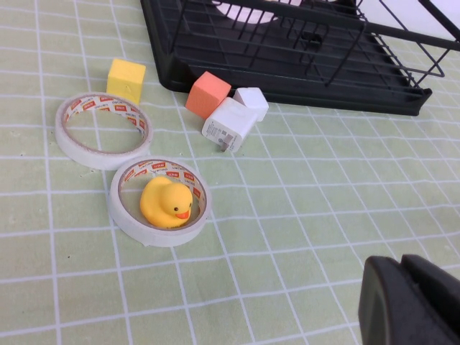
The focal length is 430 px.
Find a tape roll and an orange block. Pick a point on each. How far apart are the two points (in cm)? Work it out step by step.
Tape roll: at (95, 100), depth ≈ 44.9 cm
Orange block: at (210, 90), depth ≈ 48.8 cm
Difference in the image plane ≈ 11.8 cm
Depth difference = 48.8 - 44.9 = 3.9 cm
Distance = √(difference in the image plane² + depth difference²) = √(11.8² + 3.9²) = 12.4 cm
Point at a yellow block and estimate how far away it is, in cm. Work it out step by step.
Position in the image: (125, 80)
Edge pixels: (122, 96), (130, 62)
Apparent size = √((130 - 122)² + (96 - 62)²) = 35 px
Physical size ≈ 3.9 cm
Depth = focal length · physical size / apparent size = 430 · 3.9 / 35 = 47.9 cm
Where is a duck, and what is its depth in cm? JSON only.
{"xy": [167, 200], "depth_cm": 36.9}
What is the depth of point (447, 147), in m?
0.649
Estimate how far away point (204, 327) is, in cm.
33.9
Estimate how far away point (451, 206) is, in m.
0.555
